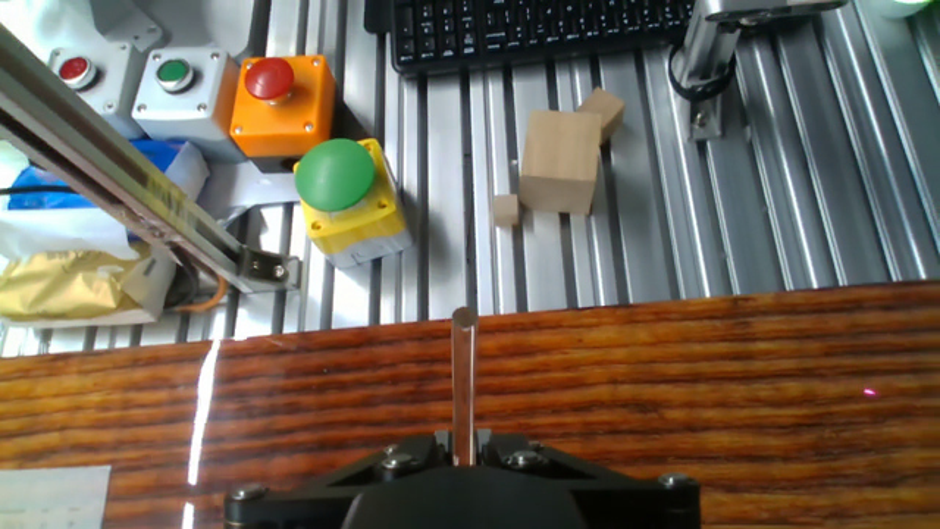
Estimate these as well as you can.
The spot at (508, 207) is 0.022 m above the tabletop.
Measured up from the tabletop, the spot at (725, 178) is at 0.000 m.
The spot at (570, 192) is 0.037 m above the tabletop.
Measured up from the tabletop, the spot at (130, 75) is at 0.080 m.
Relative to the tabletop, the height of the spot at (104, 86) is 0.087 m.
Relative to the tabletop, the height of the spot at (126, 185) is 0.183 m.
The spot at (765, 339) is 0.000 m above the tabletop.
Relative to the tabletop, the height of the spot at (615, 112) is 0.029 m.
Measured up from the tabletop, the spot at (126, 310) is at 0.052 m.
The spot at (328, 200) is 0.087 m above the tabletop.
